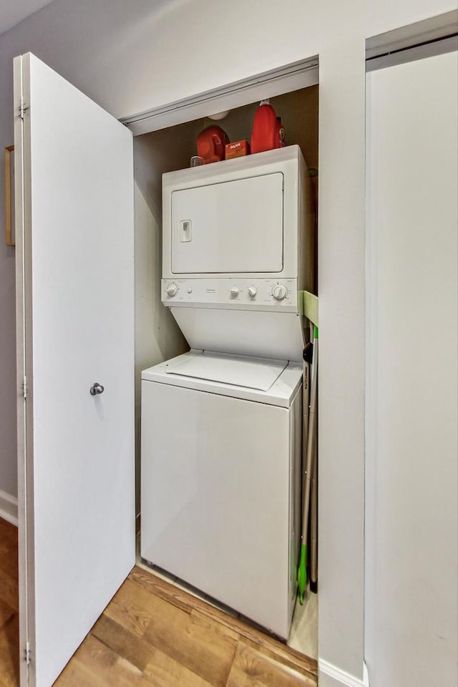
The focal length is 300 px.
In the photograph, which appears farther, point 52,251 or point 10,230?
point 10,230

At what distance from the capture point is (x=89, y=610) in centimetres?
130

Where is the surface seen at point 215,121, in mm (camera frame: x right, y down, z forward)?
(-87, -1465, 1996)

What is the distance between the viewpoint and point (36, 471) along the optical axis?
1.05 m

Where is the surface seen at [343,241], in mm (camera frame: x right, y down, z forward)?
(387, -344, 1021)

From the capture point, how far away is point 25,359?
1039 millimetres

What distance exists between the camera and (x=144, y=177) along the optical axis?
65.8 inches

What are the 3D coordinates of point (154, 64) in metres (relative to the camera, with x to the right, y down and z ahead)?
(-0.31, -1.18, 1.28)

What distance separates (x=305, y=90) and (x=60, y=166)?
4.94 ft

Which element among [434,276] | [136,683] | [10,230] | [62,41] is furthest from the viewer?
[10,230]

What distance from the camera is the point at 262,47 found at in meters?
1.08

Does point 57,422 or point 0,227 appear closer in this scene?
point 57,422

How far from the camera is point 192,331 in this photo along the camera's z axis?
1736mm

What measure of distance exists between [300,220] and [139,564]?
1909 mm

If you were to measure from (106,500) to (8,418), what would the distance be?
99 centimetres

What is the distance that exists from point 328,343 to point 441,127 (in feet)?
2.42

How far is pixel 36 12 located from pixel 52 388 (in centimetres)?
194

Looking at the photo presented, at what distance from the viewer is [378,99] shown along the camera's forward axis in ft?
3.25

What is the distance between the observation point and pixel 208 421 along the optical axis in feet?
4.41

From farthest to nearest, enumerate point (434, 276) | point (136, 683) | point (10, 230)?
point (10, 230) > point (136, 683) > point (434, 276)

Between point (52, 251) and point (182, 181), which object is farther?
point (182, 181)

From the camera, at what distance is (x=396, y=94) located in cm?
97

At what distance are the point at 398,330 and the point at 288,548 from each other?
3.13 ft
